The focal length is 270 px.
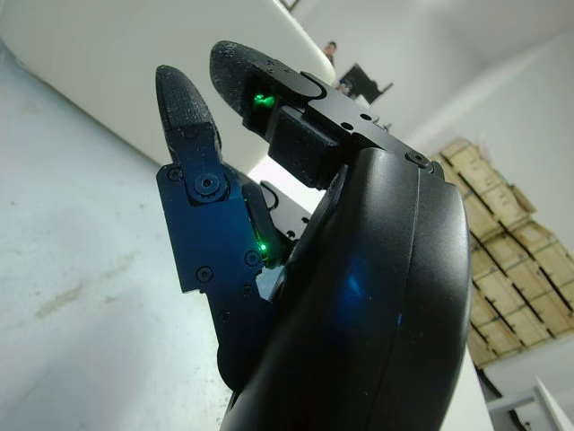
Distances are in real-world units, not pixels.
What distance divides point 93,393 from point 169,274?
8.1cm

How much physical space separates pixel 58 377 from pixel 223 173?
13.7 cm

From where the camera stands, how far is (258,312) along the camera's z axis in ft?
0.227

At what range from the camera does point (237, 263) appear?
7.2cm

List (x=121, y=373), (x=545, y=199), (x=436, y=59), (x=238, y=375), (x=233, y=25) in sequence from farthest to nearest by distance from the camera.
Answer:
(x=436, y=59)
(x=545, y=199)
(x=233, y=25)
(x=121, y=373)
(x=238, y=375)

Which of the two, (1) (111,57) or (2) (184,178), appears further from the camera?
(1) (111,57)

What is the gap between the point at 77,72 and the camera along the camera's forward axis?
222mm

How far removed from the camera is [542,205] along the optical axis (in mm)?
2215

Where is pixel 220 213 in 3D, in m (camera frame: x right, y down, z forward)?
(-0.016, 0.001, 0.074)

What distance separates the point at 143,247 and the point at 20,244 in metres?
0.069

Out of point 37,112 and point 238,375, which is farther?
point 37,112

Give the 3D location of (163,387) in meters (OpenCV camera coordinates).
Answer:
(-0.064, 0.100, 0.151)

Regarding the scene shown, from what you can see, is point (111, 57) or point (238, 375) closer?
point (238, 375)

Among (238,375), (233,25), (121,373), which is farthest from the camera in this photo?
(233,25)

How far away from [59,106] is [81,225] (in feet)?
0.393

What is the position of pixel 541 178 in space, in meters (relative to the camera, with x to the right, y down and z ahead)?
(2.255, -0.278, 2.254)

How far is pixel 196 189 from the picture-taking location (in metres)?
0.073

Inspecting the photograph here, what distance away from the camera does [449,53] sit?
299.5cm

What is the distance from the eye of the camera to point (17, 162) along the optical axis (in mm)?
173

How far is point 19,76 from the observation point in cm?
21.3

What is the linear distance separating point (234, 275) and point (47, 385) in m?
0.126

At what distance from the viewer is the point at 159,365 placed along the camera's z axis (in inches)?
6.17

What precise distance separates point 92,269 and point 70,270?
1.2cm
